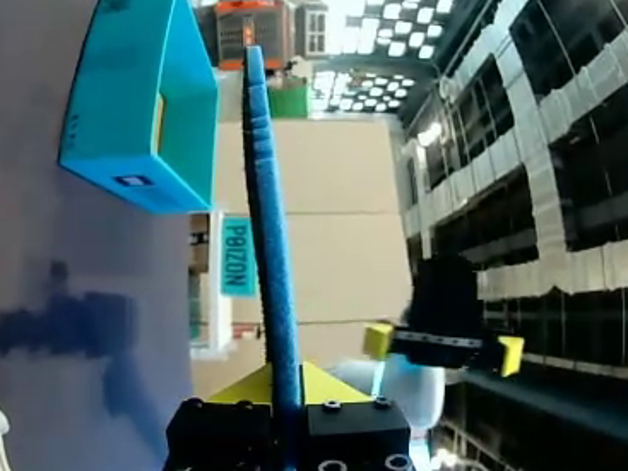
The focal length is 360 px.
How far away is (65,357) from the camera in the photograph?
381 mm

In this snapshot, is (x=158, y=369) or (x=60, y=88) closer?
(x=60, y=88)

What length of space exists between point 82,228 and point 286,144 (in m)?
2.421

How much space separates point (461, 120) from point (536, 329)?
16.507 feet

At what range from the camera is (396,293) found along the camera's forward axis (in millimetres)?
2397

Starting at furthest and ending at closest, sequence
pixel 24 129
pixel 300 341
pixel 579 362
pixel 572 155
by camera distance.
pixel 572 155 → pixel 579 362 → pixel 300 341 → pixel 24 129

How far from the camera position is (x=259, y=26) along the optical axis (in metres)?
3.170

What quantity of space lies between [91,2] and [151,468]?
887 mm

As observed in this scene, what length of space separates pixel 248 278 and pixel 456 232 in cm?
744.1

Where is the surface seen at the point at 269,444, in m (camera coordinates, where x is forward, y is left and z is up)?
(0.077, 0.010, -0.051)

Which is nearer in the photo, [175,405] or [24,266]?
[24,266]

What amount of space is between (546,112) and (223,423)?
267.94 inches

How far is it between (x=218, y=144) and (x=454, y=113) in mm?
7150

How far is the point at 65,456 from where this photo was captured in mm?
328

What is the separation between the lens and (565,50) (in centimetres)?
448.6

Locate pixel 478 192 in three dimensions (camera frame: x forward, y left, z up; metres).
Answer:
(7.109, -3.504, 0.885)

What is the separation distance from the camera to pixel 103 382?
475mm

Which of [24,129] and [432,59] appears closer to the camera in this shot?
[24,129]

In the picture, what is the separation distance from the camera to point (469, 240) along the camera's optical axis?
775.4 cm

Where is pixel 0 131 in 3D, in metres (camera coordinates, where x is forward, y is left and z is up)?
(0.259, 0.324, 0.107)

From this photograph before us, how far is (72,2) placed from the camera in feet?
1.119

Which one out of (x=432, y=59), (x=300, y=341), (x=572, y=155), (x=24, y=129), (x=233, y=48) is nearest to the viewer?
(x=24, y=129)

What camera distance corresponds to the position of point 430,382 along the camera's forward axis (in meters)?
0.454
